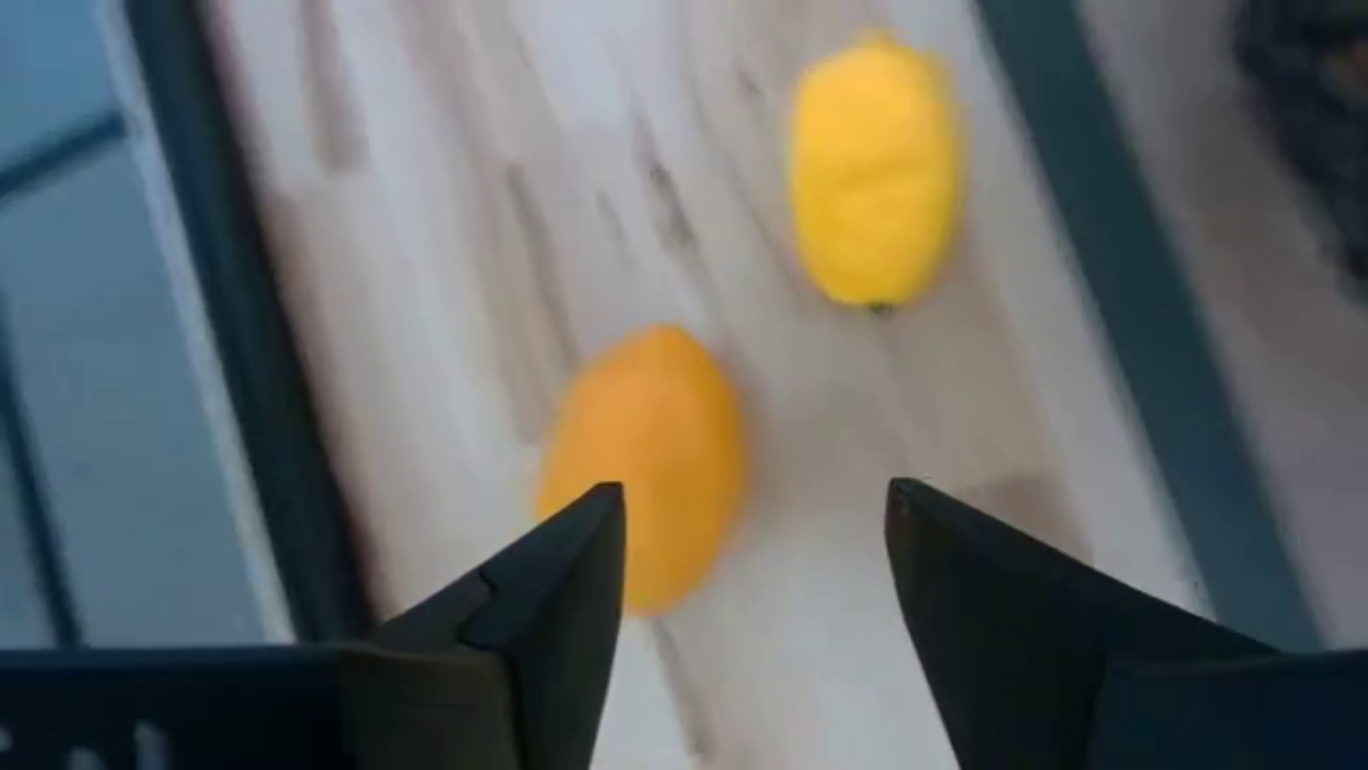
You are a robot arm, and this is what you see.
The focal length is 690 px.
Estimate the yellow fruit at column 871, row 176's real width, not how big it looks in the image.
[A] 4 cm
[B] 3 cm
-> A
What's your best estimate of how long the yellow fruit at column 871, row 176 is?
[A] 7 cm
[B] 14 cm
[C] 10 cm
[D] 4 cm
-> A
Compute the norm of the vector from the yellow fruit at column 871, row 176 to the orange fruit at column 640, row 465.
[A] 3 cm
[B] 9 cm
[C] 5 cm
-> B
